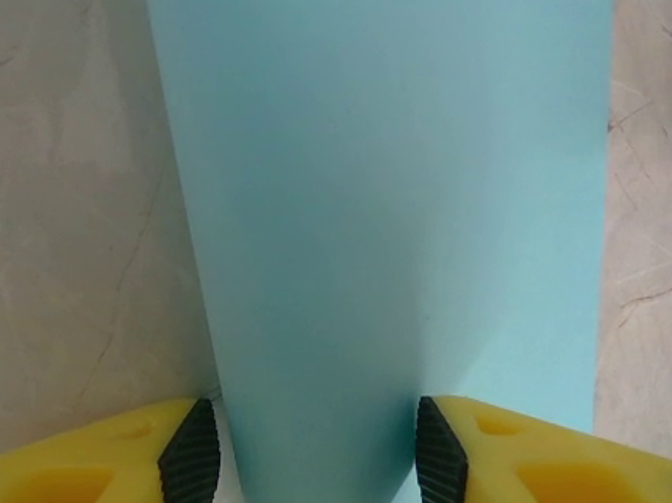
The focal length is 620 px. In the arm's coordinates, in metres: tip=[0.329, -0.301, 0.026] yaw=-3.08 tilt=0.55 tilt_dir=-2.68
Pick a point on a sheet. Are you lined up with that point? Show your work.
Sheet: at (378, 99)
Spot straight below the gripper: (298, 412)
Error right in the image ≈ 0.014 m
Error up in the image ≈ 0.048 m
Image right, in the arm's axes = (cos(yaw), sin(yaw)) = (cos(-3.08), sin(-3.08)) = (-0.998, -0.062)
Image up, in the arm's axes = (-sin(yaw), cos(yaw)) = (0.062, -0.998)
Move = error right × image right + error up × image up = 0.014 × (-0.998, -0.062) + 0.048 × (0.062, -0.998) = (-0.011, -0.049) m
New position = tip + move = (0.329, -0.301) + (-0.011, -0.049) = (0.318, -0.350) m
Distance to move = √((-0.011)² + (-0.049)²) = 0.050 m
Lined up (within 0.02 m)? 0.050 ≥ 0.02, so no
